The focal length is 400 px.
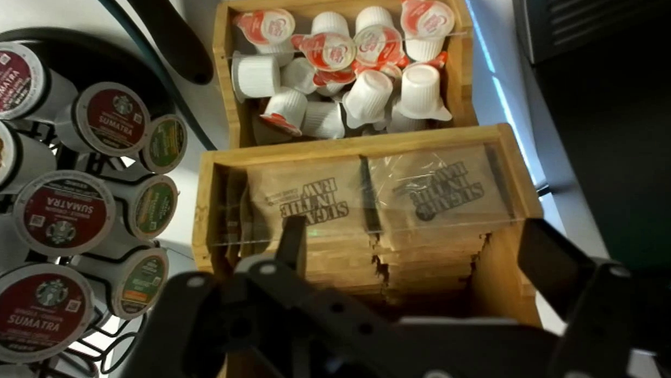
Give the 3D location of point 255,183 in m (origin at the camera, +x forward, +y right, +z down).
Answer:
(0.214, -0.043, -0.003)

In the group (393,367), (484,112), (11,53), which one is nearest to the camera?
(393,367)

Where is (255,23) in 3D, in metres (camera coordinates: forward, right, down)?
(0.272, -0.055, -0.113)

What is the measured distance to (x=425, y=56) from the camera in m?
0.280

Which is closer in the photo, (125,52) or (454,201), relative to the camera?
(454,201)

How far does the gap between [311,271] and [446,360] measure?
18.0 centimetres

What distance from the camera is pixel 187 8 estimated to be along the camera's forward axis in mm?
281

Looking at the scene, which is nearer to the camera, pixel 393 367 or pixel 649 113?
pixel 393 367

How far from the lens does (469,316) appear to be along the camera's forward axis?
29.7 cm

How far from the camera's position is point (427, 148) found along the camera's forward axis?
214 millimetres

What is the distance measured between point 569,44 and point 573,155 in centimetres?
8.7

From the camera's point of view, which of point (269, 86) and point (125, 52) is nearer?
point (269, 86)

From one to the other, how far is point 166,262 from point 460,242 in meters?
0.205

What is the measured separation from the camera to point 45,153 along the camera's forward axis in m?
0.261

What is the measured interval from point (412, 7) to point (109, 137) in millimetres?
216

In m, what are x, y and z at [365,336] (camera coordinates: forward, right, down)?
(0.082, 0.006, 0.030)

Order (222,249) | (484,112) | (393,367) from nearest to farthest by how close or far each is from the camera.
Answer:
(393,367), (222,249), (484,112)

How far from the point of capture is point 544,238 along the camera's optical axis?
0.141 m

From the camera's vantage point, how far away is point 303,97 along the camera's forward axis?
0.978 ft

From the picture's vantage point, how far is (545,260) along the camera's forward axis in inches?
5.51

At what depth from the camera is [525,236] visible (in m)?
0.156

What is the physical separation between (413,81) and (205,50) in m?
0.162

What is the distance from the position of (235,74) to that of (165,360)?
228 millimetres
